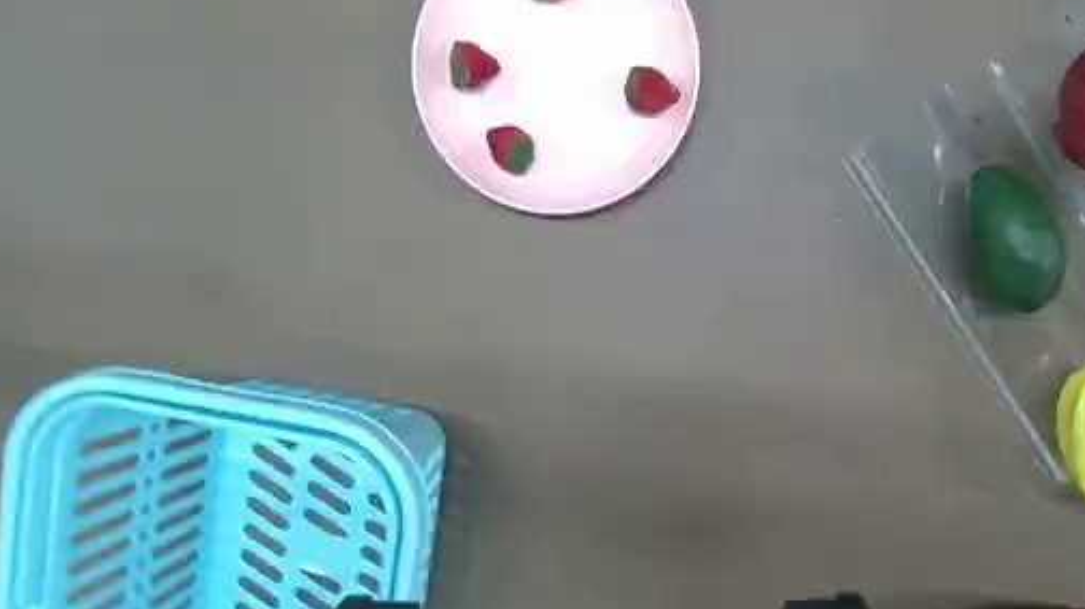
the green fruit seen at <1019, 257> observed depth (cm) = 52.1
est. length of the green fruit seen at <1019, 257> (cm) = 8.7
